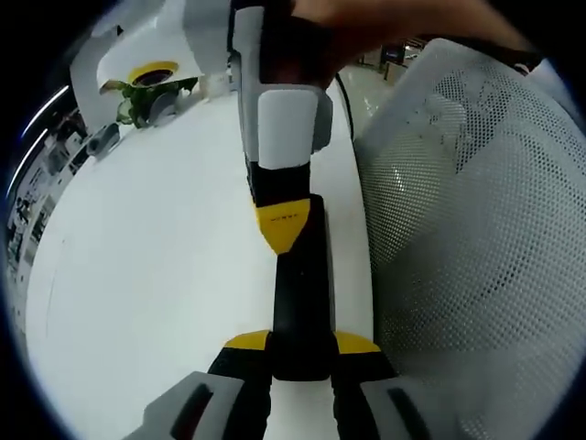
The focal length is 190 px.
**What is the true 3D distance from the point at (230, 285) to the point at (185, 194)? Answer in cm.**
About 13.5 centimetres

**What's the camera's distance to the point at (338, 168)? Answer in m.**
About 0.216 metres

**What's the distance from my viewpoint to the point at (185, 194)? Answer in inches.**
About 7.8 inches

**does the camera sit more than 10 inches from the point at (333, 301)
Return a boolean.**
False

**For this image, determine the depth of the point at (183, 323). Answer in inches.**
About 4.8 inches

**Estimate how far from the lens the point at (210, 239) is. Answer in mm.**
About 164 millimetres

